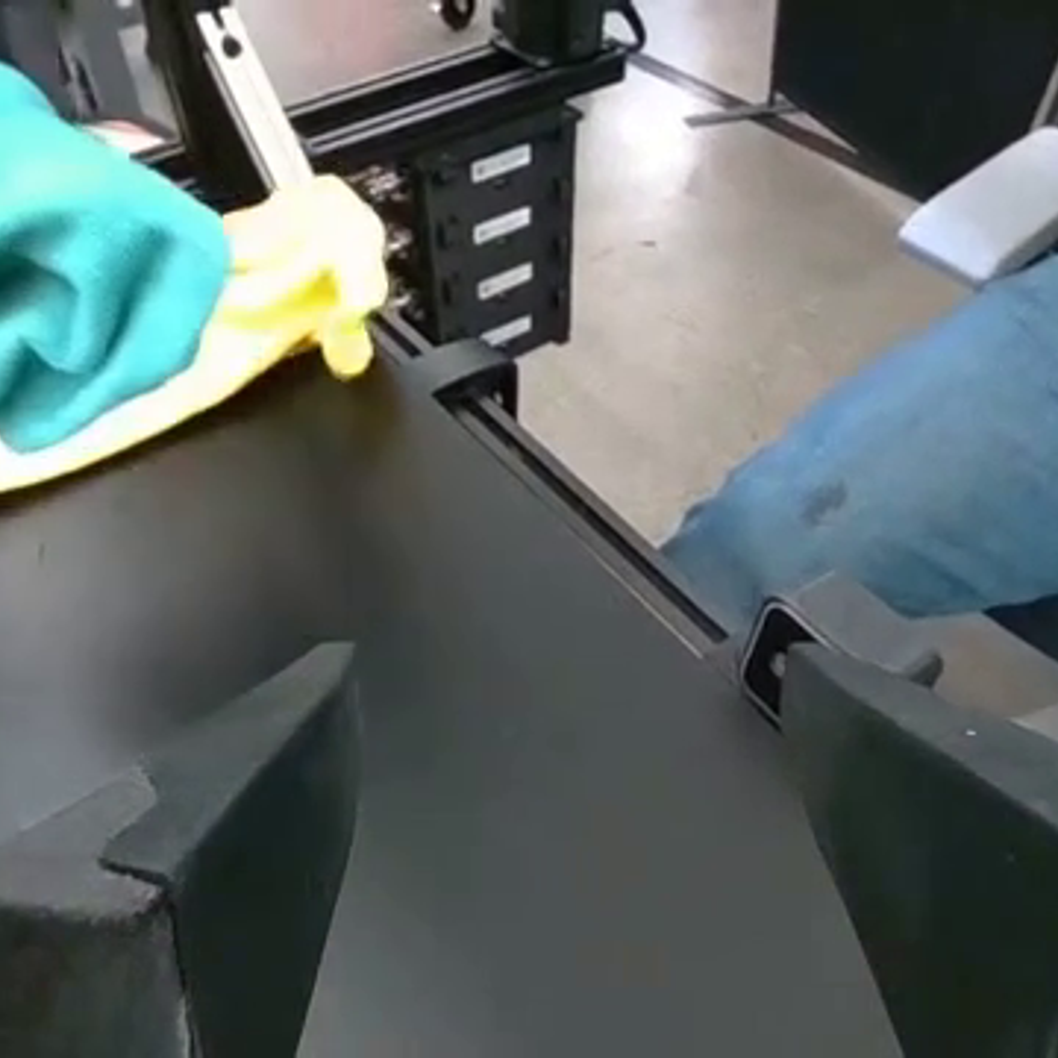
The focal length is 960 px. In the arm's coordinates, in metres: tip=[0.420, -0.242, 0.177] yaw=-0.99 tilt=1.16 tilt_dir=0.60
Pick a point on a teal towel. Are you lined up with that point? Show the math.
Teal towel: at (22, 292)
Where the gripper would land if lowered straight down: below the picture
Error right in the picture ≈ -0.139 m
Error up in the picture ≈ 0.167 m
Picture right, in the arm's axes = (cos(yaw), sin(yaw)) = (cos(-0.99), sin(-0.99)) = (0.549, -0.836)
Picture up, in the arm's axes = (-sin(yaw), cos(yaw)) = (0.836, 0.549)
Move = error right * picture right + error up * picture up = -0.139 * (0.549, -0.836) + 0.167 * (0.836, 0.549) = (0.063, 0.208) m
New position = tip + move = (0.420, -0.242) + (0.063, 0.208) = (0.483, -0.034) m
Length of the move = sqrt(0.063^2 + 0.208^2) = 0.217 m
Lined up (within 0.02 m)? 0.217 >= 0.02, so no
